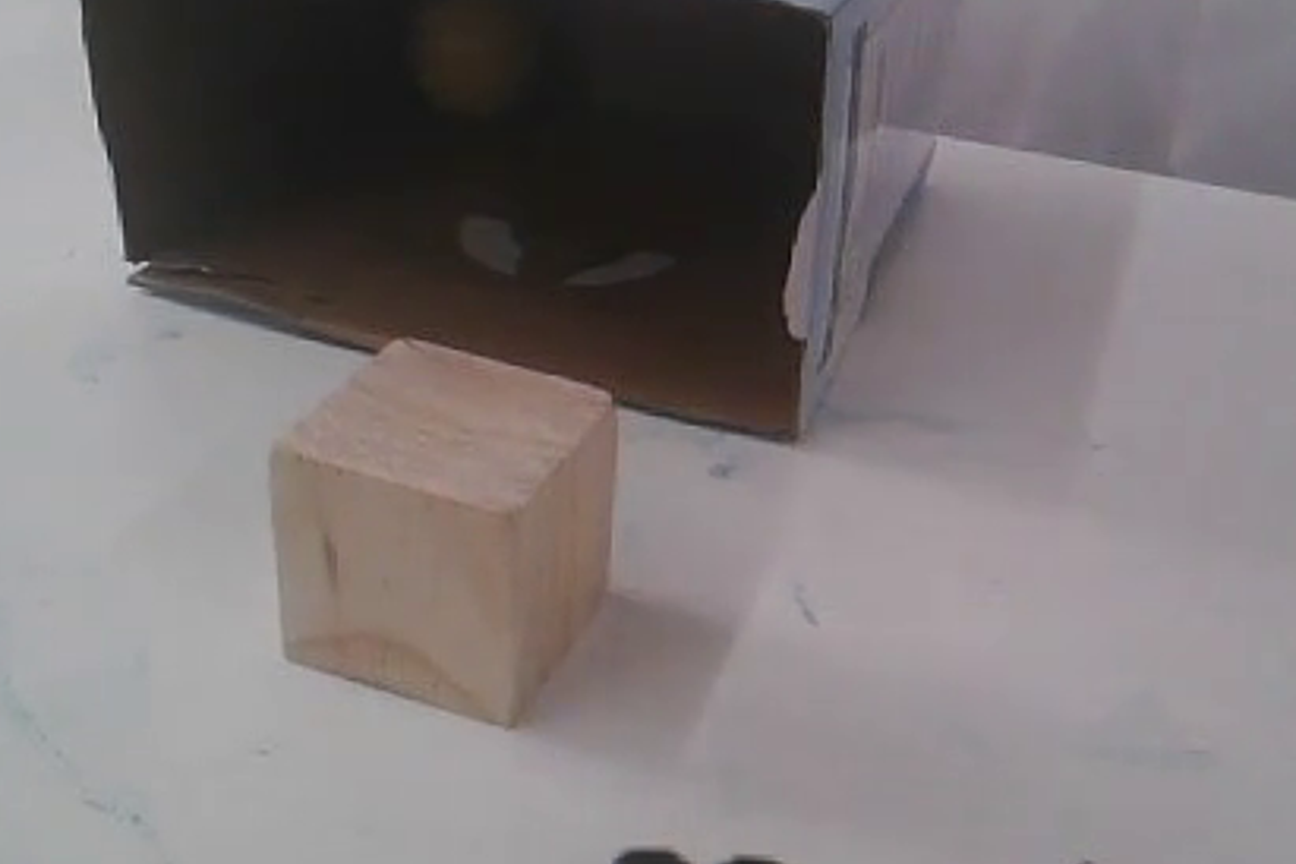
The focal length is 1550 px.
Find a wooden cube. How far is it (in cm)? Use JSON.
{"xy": [443, 493], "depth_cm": 32.9}
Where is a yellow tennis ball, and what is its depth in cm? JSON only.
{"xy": [471, 42], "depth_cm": 61.6}
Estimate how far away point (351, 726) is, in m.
0.355
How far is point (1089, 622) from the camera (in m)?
0.410
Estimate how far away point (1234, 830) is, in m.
0.352
